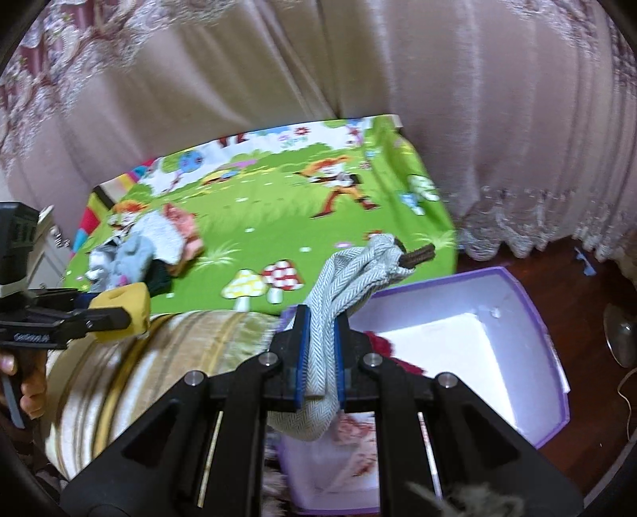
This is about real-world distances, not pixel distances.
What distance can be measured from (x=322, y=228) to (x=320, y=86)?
0.498 metres

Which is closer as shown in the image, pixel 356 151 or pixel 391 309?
pixel 391 309

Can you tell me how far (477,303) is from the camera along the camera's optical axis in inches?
13.03

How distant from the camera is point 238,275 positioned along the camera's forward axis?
34.3 centimetres

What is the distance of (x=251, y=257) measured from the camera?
36.7 centimetres

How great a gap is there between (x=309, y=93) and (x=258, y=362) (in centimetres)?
74.9

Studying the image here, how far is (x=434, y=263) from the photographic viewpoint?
0.309 meters

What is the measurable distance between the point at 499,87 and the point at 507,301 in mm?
622

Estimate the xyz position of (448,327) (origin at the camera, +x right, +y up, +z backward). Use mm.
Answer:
(202, -128, -342)

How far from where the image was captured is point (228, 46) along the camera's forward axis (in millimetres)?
463

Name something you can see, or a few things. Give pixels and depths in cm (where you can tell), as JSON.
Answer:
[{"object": "striped cushion", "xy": [167, 358], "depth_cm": 17.6}, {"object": "purple box", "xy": [550, 350]}, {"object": "yellow sponge", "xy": [138, 302], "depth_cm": 16.3}, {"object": "grey herringbone cloth bag", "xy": [350, 275], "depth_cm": 12.9}]

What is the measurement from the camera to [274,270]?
342mm

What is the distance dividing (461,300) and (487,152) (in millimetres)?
601

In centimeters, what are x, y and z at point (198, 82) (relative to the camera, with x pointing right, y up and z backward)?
(-36.3, 48.6, -53.3)

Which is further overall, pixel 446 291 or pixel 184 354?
pixel 446 291

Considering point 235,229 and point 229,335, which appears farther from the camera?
point 235,229

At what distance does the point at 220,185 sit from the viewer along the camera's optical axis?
1.963 ft

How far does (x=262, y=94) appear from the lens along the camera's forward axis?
613 millimetres
